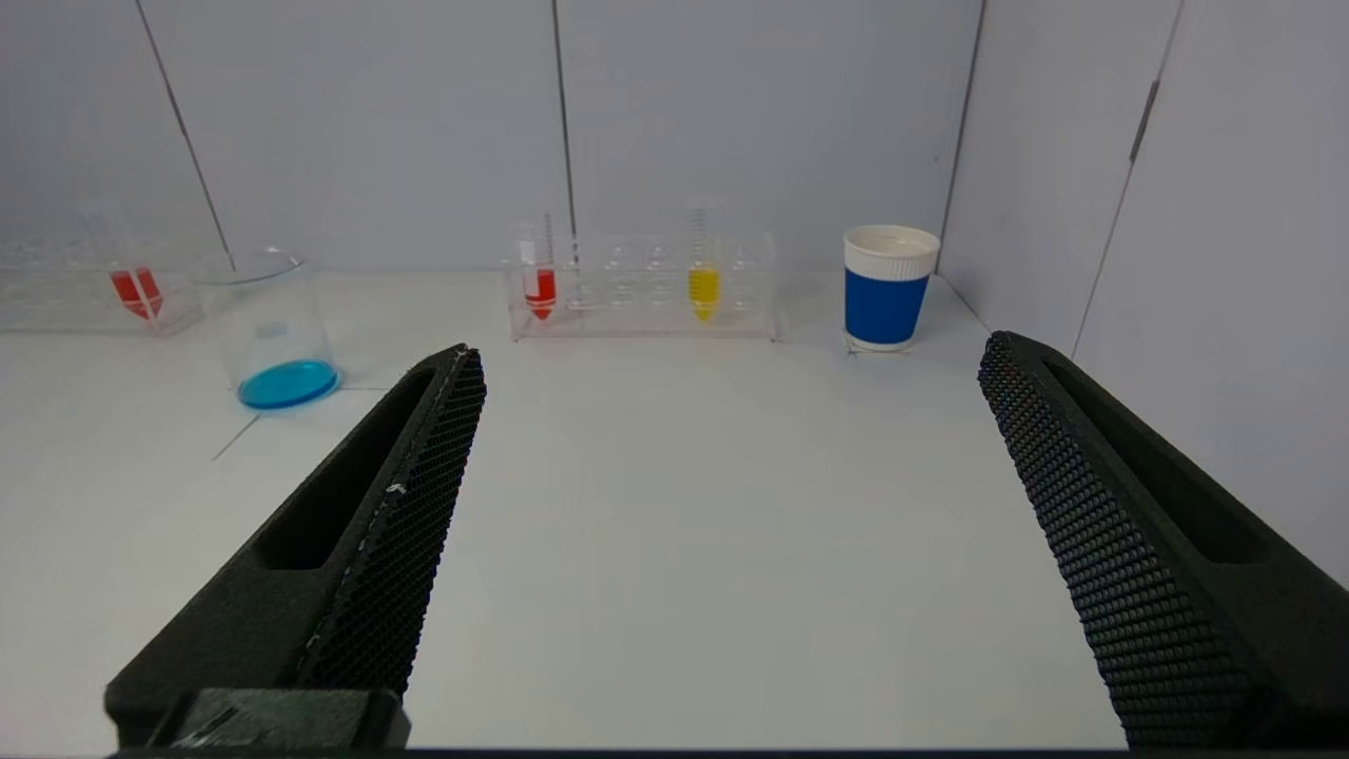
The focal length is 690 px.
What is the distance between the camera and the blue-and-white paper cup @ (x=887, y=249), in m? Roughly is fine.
0.59
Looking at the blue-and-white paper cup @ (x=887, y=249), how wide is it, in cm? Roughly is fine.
6
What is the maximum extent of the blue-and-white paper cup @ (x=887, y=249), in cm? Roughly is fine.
11
